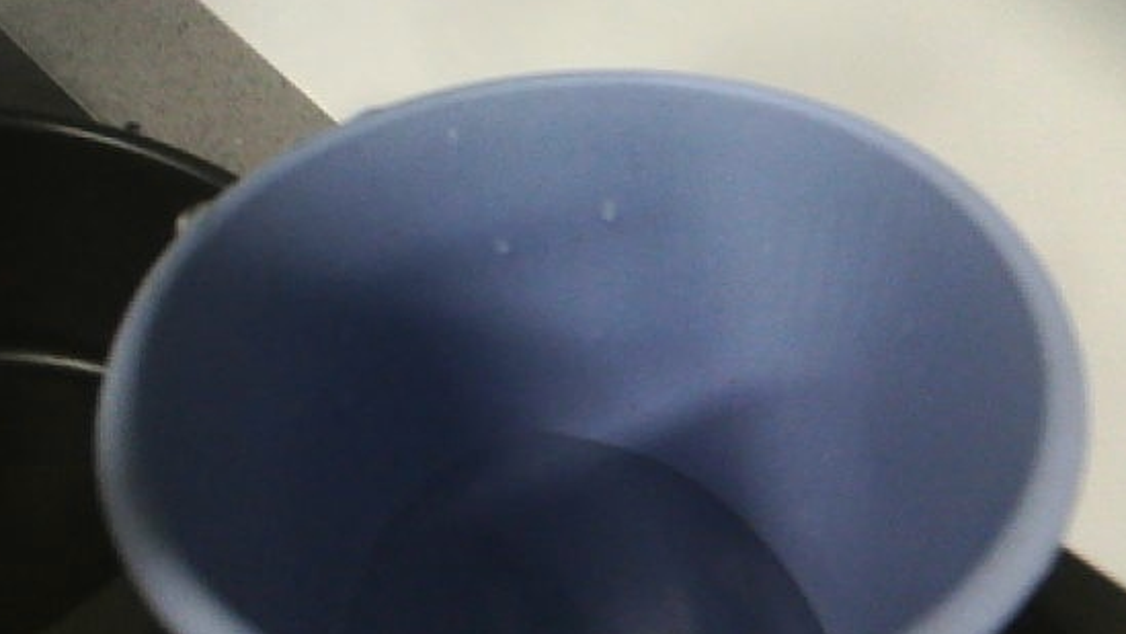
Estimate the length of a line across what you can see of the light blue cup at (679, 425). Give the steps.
Real size ≈ 8.0 cm
Edges: (99, 425), (1086, 425)
Apparent size = 1086 − 99 = 987 px
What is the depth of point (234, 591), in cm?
8.4
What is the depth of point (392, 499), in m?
0.107
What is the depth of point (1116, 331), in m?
0.339
